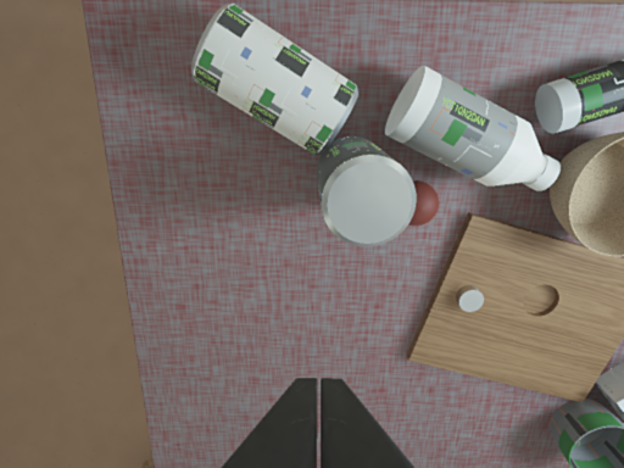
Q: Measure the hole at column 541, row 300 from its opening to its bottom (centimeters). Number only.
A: 0.7
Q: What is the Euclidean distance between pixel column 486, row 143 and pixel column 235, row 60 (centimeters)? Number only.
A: 20.5
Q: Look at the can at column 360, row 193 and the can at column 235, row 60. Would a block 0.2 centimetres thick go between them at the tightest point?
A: Yes.
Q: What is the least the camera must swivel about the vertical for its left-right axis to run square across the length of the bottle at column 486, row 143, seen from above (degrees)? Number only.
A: 61
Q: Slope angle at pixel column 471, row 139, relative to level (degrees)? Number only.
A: 8
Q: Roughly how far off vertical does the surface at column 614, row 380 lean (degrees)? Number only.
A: 0
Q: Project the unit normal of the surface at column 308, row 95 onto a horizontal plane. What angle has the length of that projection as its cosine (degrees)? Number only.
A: 79
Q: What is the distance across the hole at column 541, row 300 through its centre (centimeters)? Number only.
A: 3.8
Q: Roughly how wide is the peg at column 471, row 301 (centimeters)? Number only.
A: 2.5
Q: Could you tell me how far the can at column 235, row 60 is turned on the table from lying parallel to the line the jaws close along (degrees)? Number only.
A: 32
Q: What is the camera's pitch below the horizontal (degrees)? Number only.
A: 70
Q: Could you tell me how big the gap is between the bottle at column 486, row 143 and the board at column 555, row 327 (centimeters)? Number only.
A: 3.7
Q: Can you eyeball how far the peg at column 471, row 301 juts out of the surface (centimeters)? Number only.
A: 1.1
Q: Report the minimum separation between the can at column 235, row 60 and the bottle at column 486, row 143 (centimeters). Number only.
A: 3.9
